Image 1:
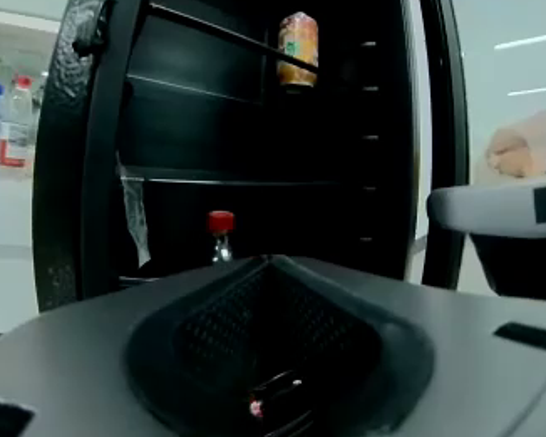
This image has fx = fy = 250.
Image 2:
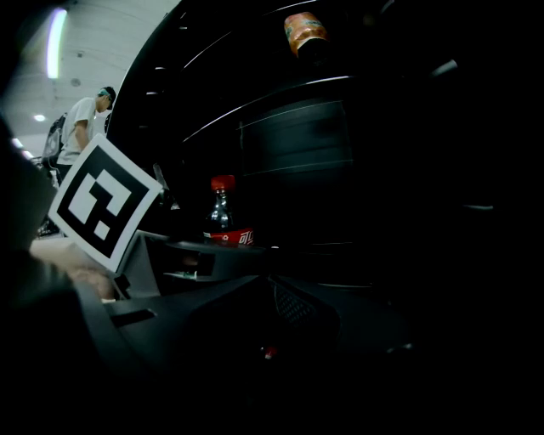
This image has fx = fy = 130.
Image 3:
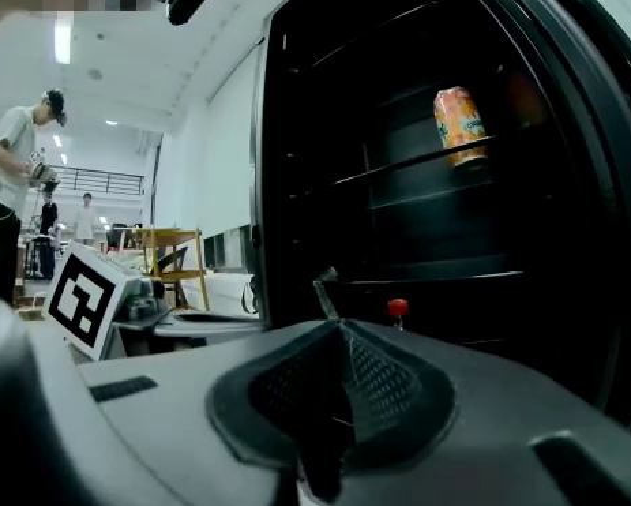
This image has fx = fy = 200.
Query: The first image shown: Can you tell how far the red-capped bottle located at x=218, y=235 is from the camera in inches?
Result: Estimated at 11.0 inches.
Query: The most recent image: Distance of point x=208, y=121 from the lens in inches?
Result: That's 84.9 inches.
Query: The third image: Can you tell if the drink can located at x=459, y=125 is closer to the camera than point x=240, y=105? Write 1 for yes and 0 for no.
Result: 1
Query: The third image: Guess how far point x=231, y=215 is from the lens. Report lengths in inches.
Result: That's 62.7 inches.
